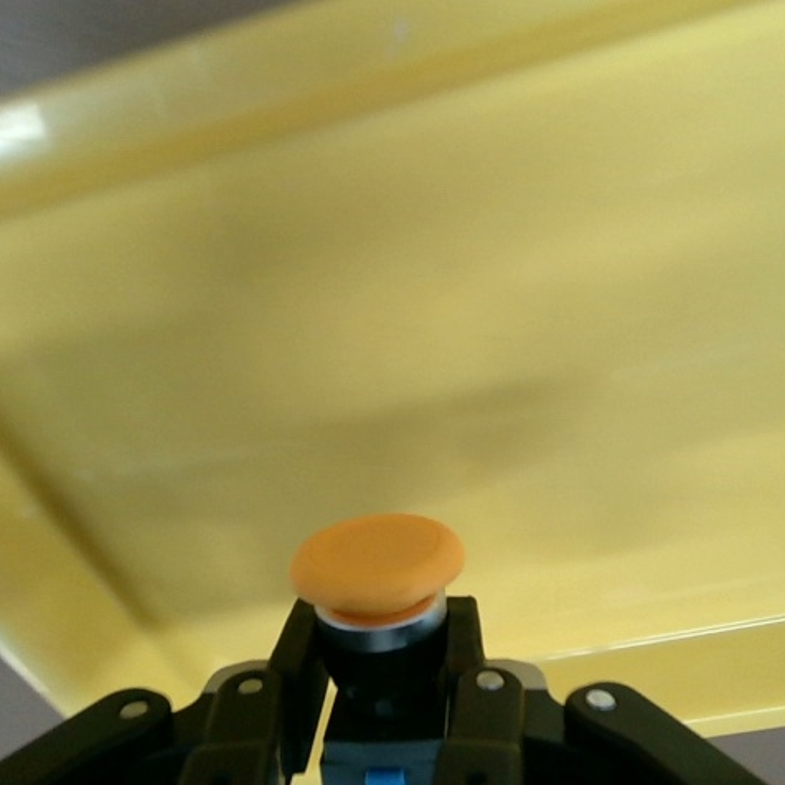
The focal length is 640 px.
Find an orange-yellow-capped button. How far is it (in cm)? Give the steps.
Location: (370, 569)
Opposite edges: (291, 569), (460, 569)
Span in pixels = 460 - 291 = 169 px
Real span ≈ 3.6 cm
Distance from the camera = focal length * real span / span in pixels = 640 * 3.6 / 169 = 13.6 cm
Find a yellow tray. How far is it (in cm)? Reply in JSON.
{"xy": [573, 281], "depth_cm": 17.2}
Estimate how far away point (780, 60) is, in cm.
14.2
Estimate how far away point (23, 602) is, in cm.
21.5
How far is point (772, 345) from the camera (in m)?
0.182
